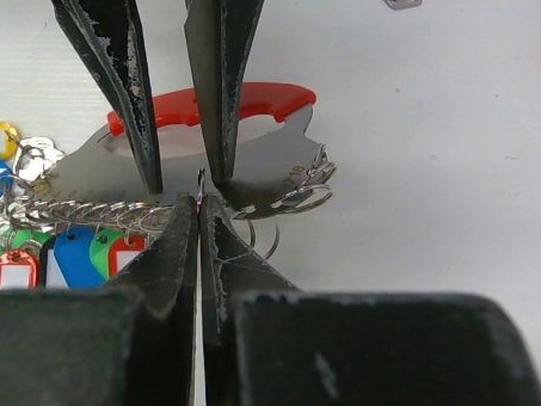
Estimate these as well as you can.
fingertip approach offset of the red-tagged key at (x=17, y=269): 0.7 inches.
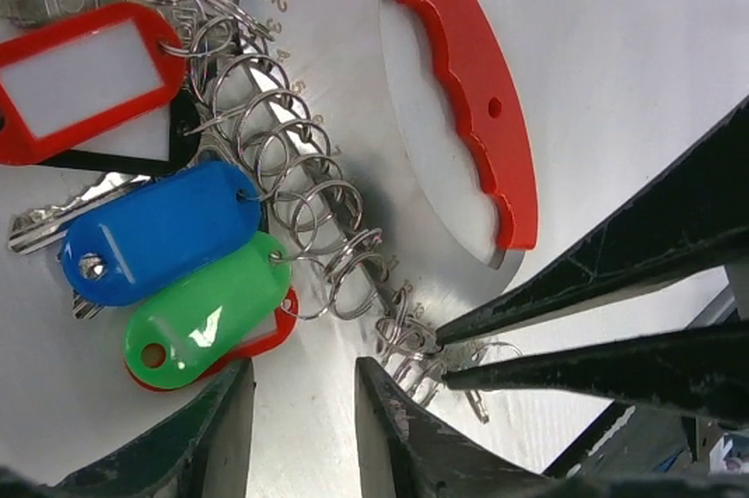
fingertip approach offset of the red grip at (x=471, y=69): 3.5 inches.
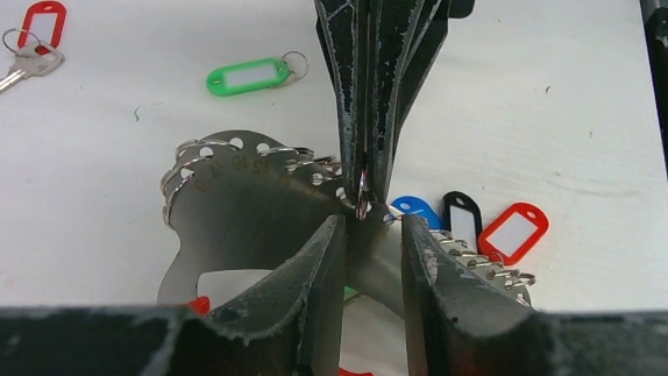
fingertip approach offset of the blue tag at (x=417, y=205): 2.1 inches.
